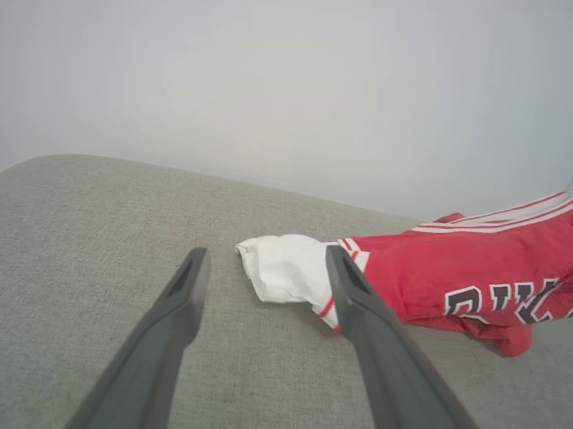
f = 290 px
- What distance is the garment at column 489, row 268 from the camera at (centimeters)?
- 22.6 centimeters from the camera.
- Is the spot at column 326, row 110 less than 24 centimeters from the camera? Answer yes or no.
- No.
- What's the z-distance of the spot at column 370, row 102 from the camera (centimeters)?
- The depth is 53.5 centimeters.
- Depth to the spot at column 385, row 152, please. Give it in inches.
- Looks like 23.4 inches.
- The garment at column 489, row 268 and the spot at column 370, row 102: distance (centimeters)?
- I'd say 39.3 centimeters.
